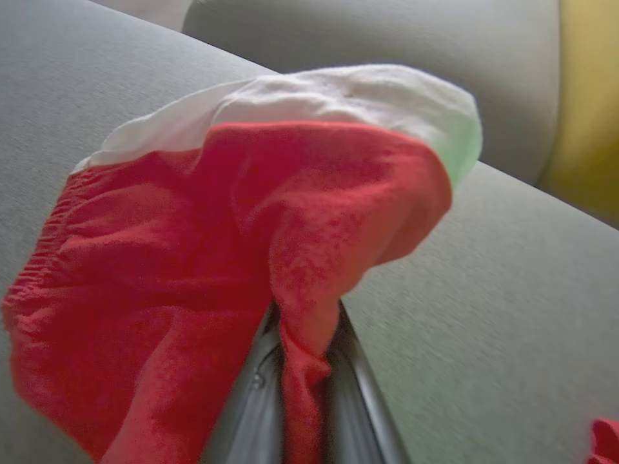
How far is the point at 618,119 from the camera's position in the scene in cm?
29.8

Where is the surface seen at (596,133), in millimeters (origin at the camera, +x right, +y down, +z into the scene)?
(295, -102, 325)

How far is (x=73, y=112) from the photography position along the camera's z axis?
0.251 metres

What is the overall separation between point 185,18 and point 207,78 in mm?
224

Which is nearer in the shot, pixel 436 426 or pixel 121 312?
pixel 121 312

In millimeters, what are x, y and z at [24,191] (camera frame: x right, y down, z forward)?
(-192, -27, 204)

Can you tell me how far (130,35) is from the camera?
0.339 metres

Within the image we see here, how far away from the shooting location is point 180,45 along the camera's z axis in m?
0.346

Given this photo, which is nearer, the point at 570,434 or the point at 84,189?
the point at 84,189

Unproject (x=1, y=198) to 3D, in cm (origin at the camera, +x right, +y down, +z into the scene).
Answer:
(-20.4, -2.2, 19.8)

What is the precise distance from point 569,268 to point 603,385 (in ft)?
0.308

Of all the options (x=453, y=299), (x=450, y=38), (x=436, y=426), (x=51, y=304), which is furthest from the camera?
(x=450, y=38)

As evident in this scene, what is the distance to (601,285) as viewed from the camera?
266 mm

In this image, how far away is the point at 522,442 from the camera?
18.0 cm

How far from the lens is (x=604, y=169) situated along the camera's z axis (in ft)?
1.037

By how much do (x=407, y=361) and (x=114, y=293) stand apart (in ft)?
0.534

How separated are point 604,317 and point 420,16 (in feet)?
1.673

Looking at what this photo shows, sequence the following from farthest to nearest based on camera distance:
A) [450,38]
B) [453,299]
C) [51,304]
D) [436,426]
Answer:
[450,38], [453,299], [436,426], [51,304]

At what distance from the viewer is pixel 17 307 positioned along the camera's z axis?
0.126 metres

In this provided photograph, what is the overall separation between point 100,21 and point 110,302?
376 mm

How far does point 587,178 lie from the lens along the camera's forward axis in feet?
1.100

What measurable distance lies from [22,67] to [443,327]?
1.362 feet

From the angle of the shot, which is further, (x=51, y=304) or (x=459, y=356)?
(x=459, y=356)
